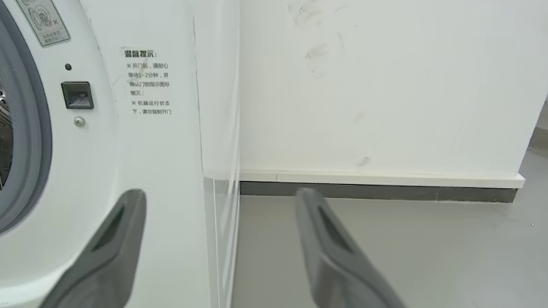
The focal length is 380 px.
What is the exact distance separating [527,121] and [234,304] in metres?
0.753

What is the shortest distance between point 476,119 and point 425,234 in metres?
0.278

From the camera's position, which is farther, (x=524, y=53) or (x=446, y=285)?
(x=524, y=53)

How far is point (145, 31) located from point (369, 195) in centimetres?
84.5

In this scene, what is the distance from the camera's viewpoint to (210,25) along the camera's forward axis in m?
0.310

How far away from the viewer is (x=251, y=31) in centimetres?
82.5

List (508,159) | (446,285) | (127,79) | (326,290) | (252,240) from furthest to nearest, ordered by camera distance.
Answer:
1. (508,159)
2. (252,240)
3. (446,285)
4. (127,79)
5. (326,290)

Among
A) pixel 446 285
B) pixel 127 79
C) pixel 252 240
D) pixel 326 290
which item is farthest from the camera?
pixel 252 240

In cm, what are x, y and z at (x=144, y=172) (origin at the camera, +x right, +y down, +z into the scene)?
(-10.3, 1.5, 29.3)

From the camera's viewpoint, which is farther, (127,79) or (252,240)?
(252,240)

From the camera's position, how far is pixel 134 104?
26.6cm

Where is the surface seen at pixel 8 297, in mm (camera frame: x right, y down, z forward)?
(-295, 160, 374)

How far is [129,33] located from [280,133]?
694 mm

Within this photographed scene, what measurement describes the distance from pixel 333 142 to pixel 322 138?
0.029 m

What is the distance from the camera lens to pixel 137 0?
234 mm

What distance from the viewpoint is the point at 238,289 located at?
0.726 m

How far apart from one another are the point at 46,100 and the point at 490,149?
94.7 cm

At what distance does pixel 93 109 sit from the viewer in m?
0.287

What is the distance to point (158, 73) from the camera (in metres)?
0.256

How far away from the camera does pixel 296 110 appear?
0.904 metres

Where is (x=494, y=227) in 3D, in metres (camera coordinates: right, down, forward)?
(0.499, 0.168, 0.937)

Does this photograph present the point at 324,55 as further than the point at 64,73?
Yes

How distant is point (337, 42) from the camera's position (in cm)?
83.9
